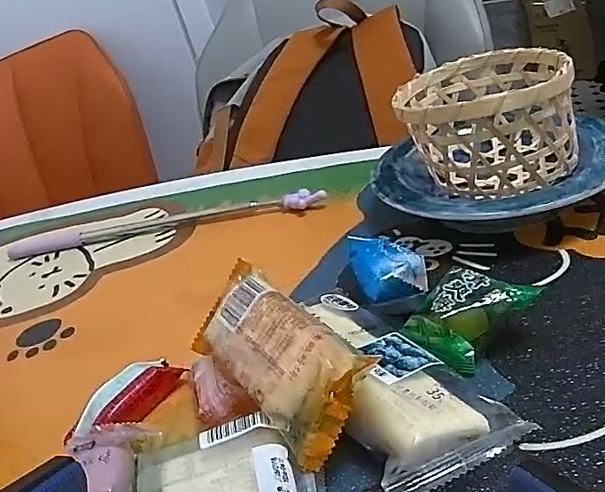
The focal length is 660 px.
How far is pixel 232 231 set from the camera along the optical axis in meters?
0.483

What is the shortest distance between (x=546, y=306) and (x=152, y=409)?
203 mm

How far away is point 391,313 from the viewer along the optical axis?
1.091ft

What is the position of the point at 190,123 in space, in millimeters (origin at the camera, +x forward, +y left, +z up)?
(1244, 214, 236)

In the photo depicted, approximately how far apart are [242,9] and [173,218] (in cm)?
57.1

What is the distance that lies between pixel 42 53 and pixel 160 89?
245 mm

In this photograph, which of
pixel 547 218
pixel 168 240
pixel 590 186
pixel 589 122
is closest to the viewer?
pixel 590 186

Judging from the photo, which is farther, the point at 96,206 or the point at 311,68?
the point at 311,68

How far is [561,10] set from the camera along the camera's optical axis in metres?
2.528

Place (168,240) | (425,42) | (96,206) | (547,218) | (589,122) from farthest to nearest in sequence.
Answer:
(425,42) > (96,206) > (168,240) > (589,122) > (547,218)

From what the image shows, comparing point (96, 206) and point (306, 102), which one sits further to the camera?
point (306, 102)

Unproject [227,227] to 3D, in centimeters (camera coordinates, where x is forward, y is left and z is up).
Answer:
(49.4, 5.6, 1.4)

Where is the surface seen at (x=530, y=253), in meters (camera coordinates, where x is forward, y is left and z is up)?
(0.350, -0.125, -0.003)

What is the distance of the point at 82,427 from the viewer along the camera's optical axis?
0.303 m

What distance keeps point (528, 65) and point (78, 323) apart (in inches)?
13.77

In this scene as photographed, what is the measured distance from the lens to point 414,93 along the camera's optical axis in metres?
0.421

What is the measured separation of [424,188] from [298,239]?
0.306 ft

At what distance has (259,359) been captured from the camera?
0.257 m

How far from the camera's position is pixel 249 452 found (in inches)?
9.28

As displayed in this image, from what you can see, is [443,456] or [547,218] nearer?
[443,456]

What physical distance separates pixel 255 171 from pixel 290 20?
442mm

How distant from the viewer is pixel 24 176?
1189 mm

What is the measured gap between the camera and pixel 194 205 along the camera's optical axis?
554mm
